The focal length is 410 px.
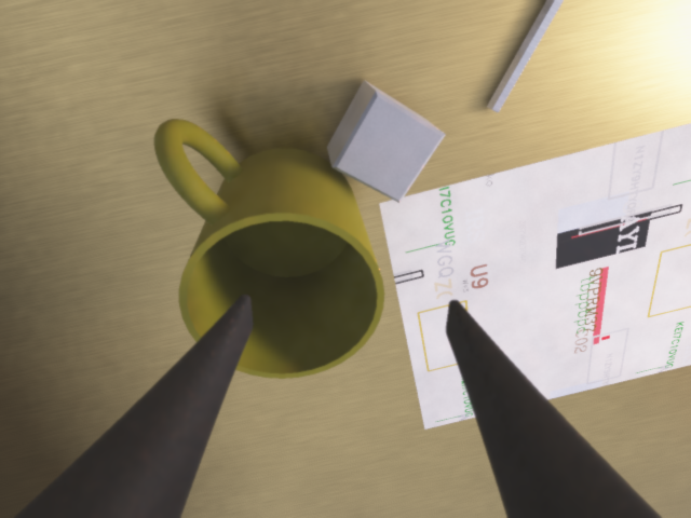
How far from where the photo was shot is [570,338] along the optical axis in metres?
0.308

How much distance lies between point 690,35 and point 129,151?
11.37 inches

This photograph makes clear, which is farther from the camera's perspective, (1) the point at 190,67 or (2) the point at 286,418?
(2) the point at 286,418

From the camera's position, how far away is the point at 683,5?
201mm

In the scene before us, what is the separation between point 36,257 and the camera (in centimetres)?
23.1

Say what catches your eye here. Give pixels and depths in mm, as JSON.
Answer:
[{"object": "cube", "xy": [382, 142], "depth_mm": 181}, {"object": "mug", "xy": [275, 260], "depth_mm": 243}]

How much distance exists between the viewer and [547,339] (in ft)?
1.004

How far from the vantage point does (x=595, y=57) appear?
20.9 cm

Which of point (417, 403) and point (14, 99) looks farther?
point (417, 403)

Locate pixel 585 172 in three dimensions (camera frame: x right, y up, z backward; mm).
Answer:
(140, 51, -240)

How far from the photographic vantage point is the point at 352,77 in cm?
20.1

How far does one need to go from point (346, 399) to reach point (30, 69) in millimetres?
273

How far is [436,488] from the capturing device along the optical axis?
0.391 m

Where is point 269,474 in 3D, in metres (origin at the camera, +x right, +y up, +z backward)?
(-0.065, -0.184, -0.353)

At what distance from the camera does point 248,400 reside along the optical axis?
0.305 meters

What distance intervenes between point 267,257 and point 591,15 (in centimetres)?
20.6

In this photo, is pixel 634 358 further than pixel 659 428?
No

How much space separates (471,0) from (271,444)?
0.326 metres
